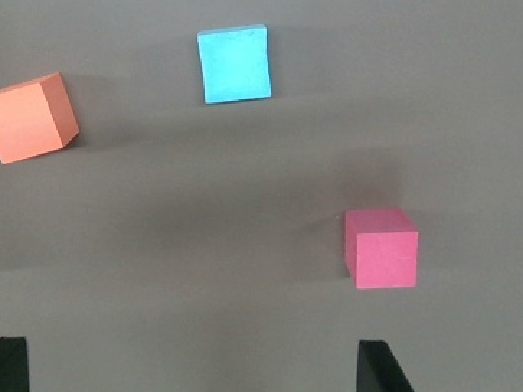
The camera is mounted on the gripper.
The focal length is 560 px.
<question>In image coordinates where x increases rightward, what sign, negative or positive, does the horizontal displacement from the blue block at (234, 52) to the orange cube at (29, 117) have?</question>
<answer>negative</answer>
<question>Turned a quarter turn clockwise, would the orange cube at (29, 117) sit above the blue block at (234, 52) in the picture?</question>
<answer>yes</answer>
